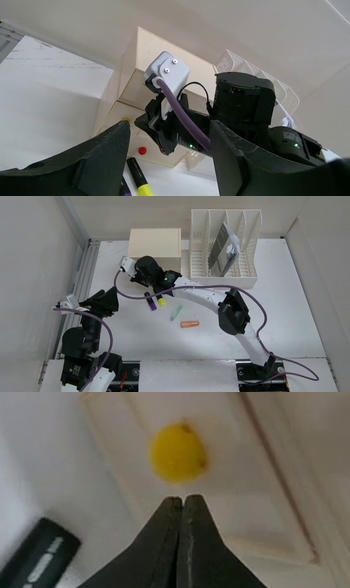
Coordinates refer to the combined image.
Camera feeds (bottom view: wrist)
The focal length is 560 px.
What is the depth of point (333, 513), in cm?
13.7
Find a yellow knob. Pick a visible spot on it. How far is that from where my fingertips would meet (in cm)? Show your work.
Where the fingertips would meet: pixel (184, 508), depth ≈ 14.9 cm
Yellow knob: pixel (178, 451), depth ≈ 17.2 cm
Ahead = object depth - fingertip depth = 17.2 - 14.9 = 2.3 cm
Right of the fingertips ≈ -0.3 cm
Down from the fingertips ≈ -1.4 cm
Distance = √(ahead² + right² + down²) = √(2.3² + (-0.3)² + (-1.4)²) = 2.7 cm
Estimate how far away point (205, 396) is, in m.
0.16
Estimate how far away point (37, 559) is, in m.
0.26
